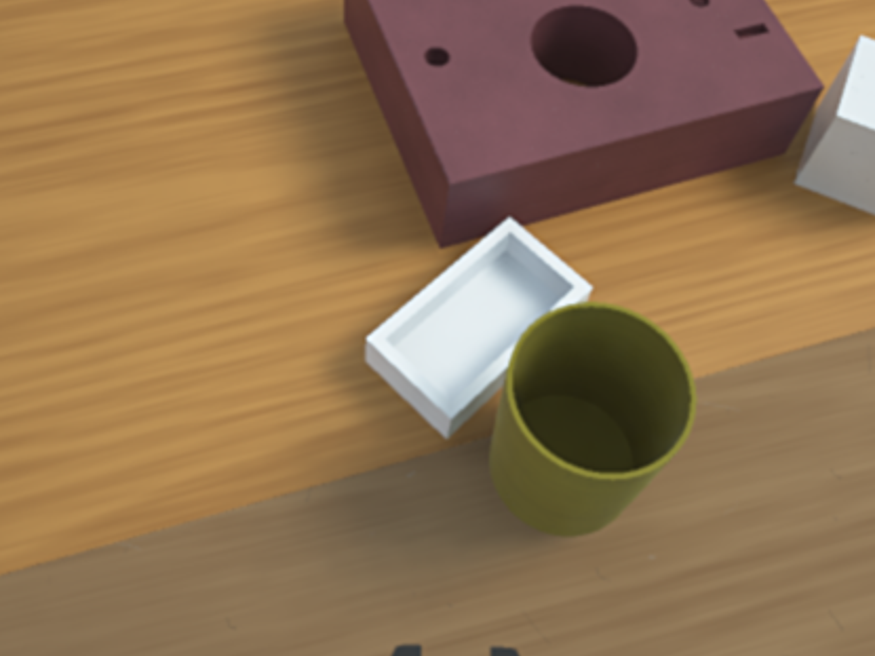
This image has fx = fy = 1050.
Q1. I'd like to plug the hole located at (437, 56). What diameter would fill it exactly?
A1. approximately 1.0 centimetres

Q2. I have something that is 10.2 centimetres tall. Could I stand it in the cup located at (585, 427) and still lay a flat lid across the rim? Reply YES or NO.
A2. NO

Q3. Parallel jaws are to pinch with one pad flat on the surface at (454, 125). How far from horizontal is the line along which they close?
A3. approximately 90°

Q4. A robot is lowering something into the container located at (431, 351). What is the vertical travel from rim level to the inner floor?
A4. approximately 1.3 centimetres

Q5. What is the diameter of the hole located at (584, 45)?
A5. approximately 4.1 centimetres

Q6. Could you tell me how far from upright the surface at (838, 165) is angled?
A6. approximately 0°

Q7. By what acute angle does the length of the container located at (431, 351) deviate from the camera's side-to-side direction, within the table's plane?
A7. approximately 45°

